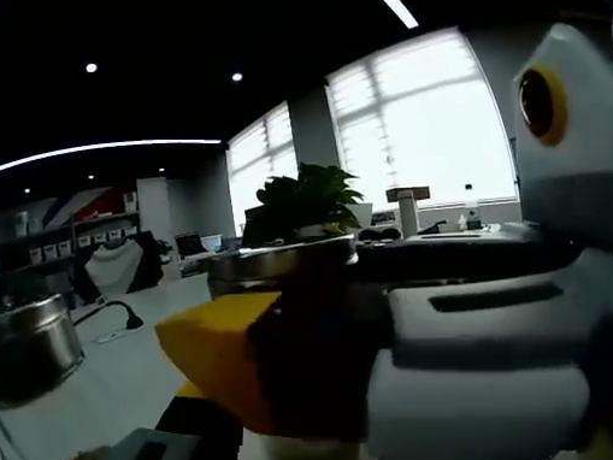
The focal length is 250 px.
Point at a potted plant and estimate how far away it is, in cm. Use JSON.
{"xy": [305, 207], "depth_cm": 87.5}
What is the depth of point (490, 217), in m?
1.725
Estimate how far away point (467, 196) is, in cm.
87.0
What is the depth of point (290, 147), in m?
3.094
